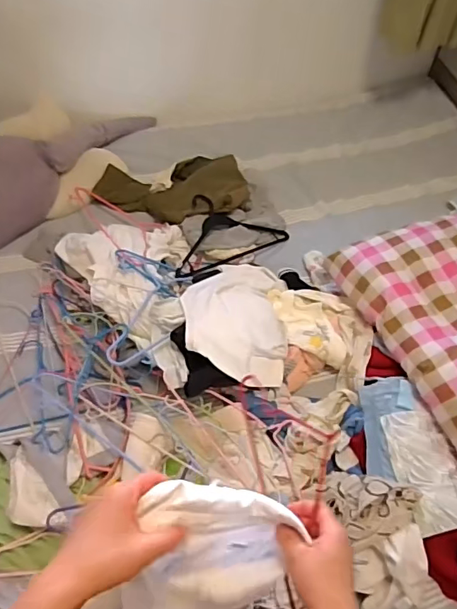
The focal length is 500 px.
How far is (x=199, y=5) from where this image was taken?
136.6 centimetres

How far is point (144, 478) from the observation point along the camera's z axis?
43.9 centimetres

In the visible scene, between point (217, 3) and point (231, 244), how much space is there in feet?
2.21

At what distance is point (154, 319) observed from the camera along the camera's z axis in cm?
103.8

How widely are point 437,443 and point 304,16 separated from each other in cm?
121.7

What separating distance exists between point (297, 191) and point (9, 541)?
3.507 ft

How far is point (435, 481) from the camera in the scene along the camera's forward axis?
879 millimetres

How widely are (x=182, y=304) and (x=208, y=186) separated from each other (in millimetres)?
372

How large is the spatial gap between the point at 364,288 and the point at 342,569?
2.345 feet

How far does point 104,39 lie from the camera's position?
1329mm

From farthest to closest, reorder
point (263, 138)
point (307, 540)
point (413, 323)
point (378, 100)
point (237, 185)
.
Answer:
1. point (378, 100)
2. point (263, 138)
3. point (237, 185)
4. point (413, 323)
5. point (307, 540)

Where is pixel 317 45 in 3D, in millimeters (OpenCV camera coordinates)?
(265, -770, 1514)

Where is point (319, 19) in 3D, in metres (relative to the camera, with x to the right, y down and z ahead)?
(0.261, -0.816, 1.464)

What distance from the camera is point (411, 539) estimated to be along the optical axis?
802mm

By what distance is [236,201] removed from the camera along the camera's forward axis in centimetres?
127.7

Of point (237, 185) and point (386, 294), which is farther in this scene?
point (237, 185)

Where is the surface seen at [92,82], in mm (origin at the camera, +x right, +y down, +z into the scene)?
(-364, -596, 1380)

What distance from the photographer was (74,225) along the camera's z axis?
4.280 feet

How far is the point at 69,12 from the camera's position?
1.25 metres

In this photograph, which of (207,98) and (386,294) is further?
(207,98)

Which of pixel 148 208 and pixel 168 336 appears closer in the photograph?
pixel 168 336

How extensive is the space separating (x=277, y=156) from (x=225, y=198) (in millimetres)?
288

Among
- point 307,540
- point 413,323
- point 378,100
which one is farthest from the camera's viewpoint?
point 378,100
